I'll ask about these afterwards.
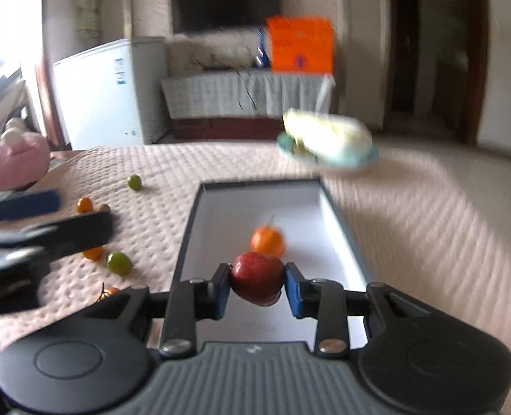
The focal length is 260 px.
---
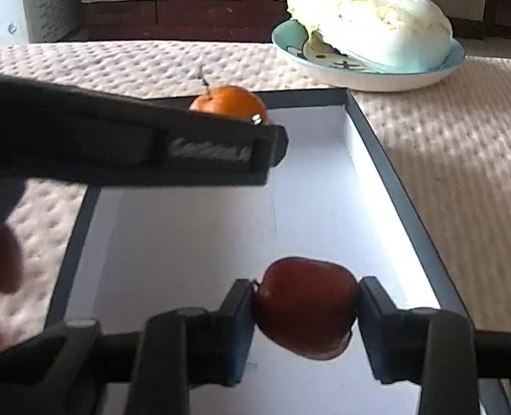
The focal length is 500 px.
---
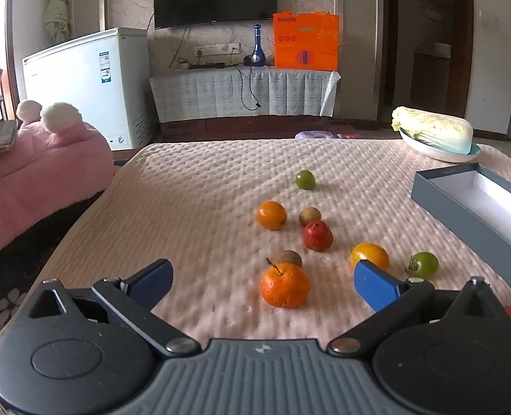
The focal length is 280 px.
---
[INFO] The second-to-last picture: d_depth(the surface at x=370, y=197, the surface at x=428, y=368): 24.6cm.
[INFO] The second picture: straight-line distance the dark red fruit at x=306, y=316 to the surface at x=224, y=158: 4.8cm.
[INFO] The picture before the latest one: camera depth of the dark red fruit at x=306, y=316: 12.4cm.
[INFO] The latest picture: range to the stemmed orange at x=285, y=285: 21.4cm.
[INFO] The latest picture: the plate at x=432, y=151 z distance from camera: 46.0cm.
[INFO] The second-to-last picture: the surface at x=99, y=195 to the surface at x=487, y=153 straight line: 29.2cm.
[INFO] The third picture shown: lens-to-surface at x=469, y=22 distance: 156.0cm.
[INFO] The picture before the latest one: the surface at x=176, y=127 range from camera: 12.0cm.
